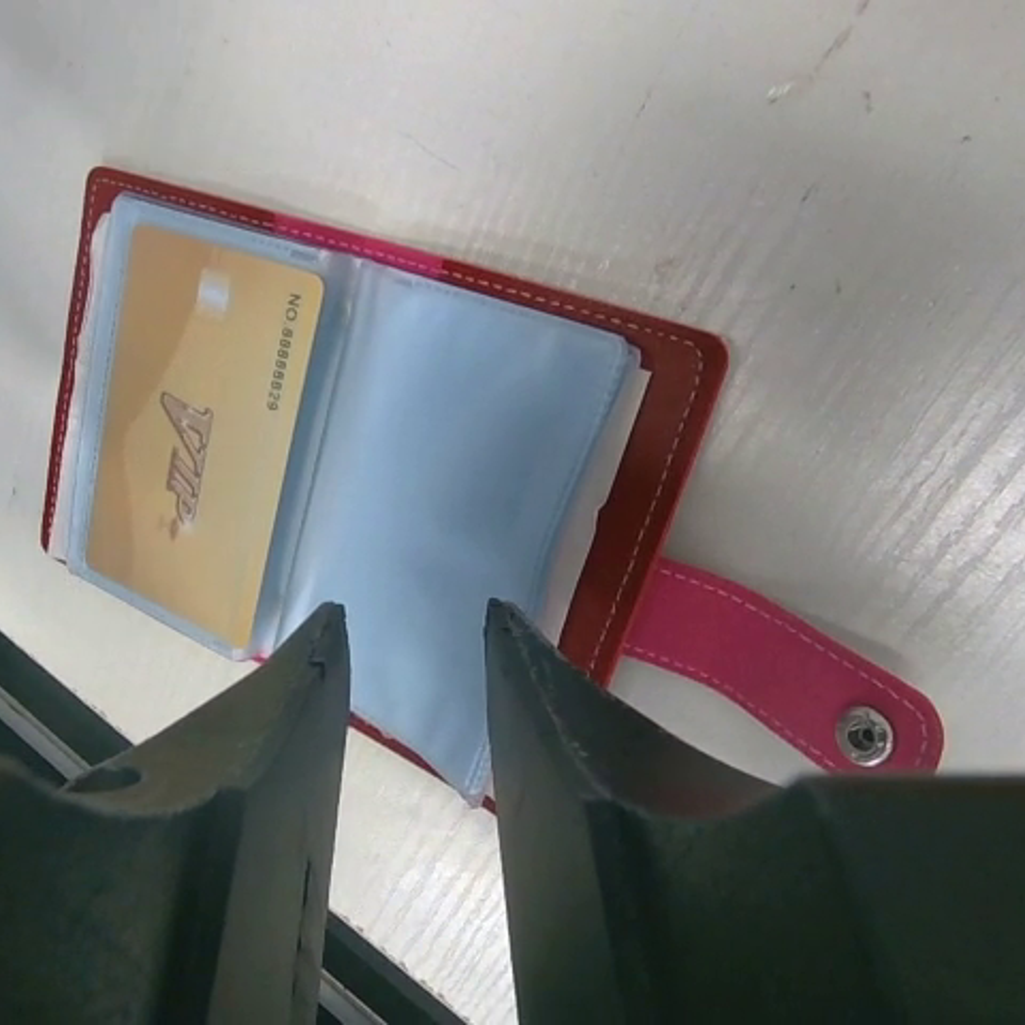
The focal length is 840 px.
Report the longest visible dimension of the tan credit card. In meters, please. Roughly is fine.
~0.09 metres

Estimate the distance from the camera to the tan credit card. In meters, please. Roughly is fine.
~0.18 metres

